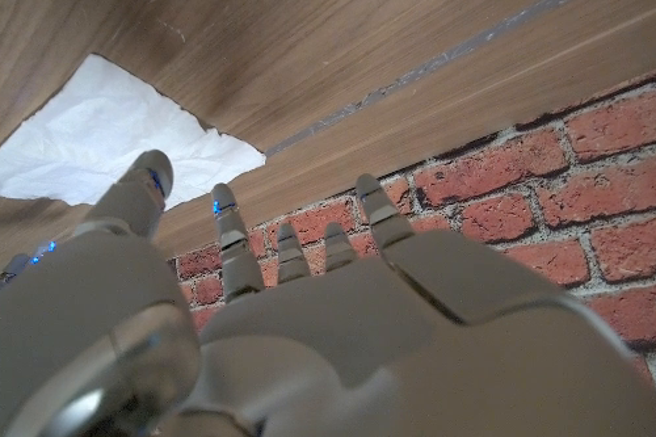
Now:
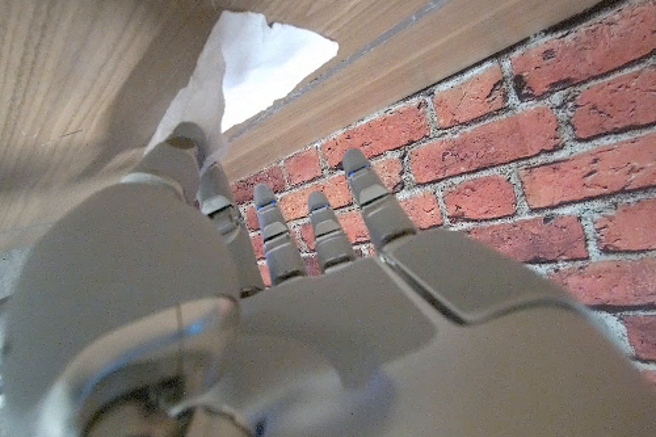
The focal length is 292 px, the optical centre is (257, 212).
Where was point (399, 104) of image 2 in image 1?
[330, 199]
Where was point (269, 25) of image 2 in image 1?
[182, 116]
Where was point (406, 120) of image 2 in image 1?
[336, 213]
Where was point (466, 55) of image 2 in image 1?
[380, 165]
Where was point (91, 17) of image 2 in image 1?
[19, 86]
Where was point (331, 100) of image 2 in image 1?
[263, 185]
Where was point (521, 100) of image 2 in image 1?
[423, 208]
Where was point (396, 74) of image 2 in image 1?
[317, 172]
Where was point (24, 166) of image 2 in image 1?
out of view
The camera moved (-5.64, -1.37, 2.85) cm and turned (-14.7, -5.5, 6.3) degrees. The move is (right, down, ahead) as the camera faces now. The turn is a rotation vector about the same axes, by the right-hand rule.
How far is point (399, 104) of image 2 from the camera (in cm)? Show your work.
Match in image 1: (330, 199)
Lens distortion: small, but non-square pixels can throw off triangulation
Depth by eye ≈ 49.6 cm
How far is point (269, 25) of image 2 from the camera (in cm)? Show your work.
Match in image 1: (182, 116)
Lens distortion: small, but non-square pixels can throw off triangulation
Depth by eye ≈ 18.5 cm
